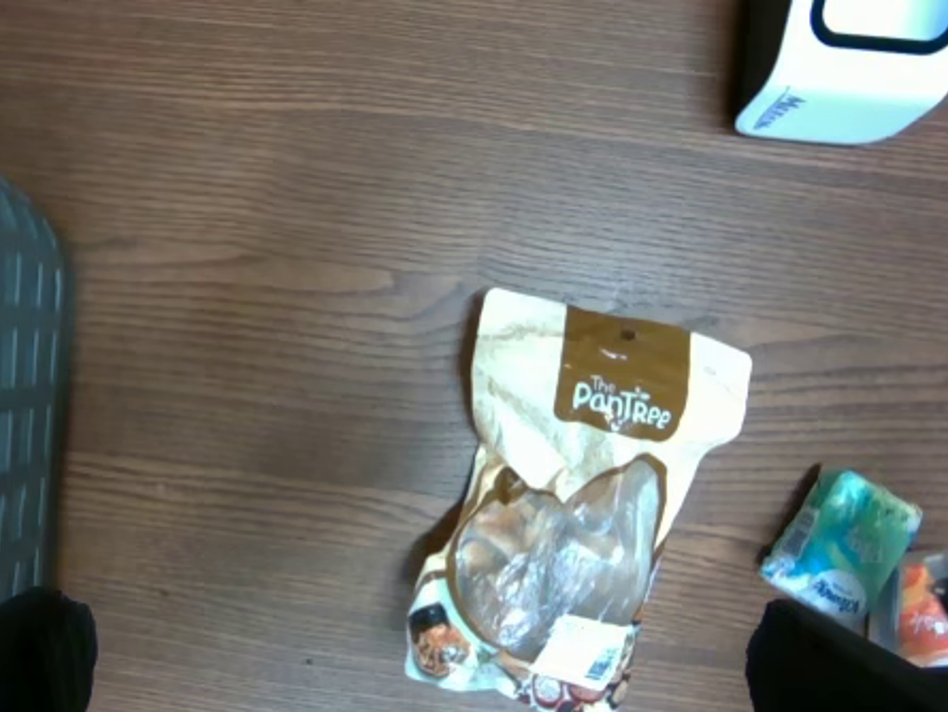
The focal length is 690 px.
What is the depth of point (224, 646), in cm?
39.7
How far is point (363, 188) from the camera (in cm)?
39.2
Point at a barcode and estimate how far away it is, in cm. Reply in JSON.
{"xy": [601, 668], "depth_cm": 37.3}
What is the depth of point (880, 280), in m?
0.398
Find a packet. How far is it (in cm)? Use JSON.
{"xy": [606, 393], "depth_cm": 35.3}
